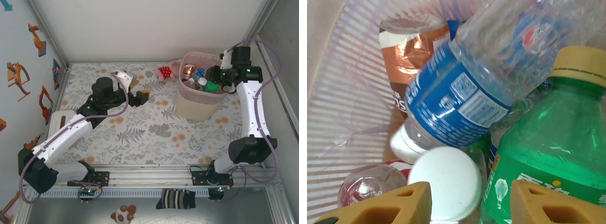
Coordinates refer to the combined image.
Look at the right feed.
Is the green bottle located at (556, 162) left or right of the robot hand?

Right.

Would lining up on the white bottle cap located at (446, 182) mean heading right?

No.

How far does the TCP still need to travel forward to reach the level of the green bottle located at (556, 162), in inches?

0.4 inches.

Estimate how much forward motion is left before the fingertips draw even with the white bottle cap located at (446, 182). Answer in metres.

0.026 metres.

